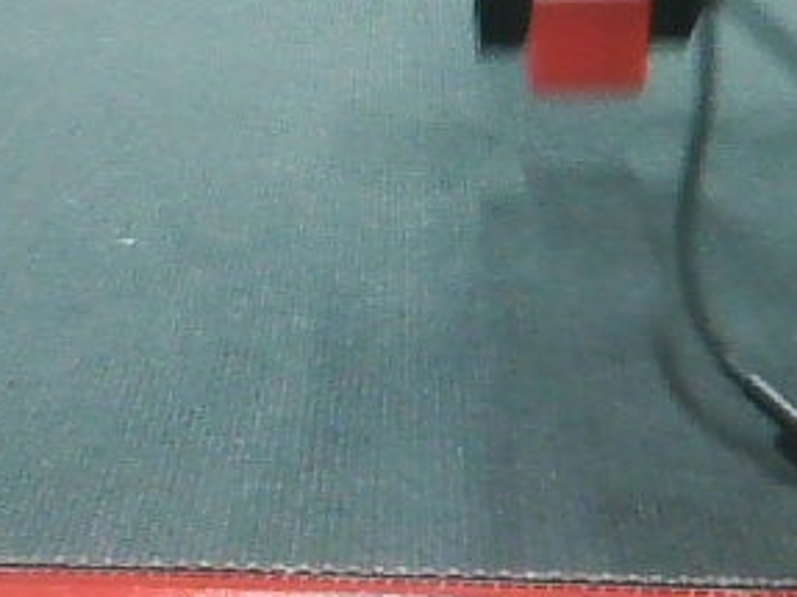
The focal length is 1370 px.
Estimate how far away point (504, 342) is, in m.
0.350
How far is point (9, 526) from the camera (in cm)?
28.6
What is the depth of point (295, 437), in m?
0.313
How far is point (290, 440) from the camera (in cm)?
31.2
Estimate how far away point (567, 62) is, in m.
0.417
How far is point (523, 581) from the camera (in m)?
0.268
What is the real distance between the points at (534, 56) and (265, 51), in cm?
17.3
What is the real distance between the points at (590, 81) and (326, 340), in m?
0.127
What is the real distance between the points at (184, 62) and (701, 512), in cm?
32.5
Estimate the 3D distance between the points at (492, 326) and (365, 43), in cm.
24.0
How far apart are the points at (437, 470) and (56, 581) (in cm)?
8.4
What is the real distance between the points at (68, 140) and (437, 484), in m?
0.233
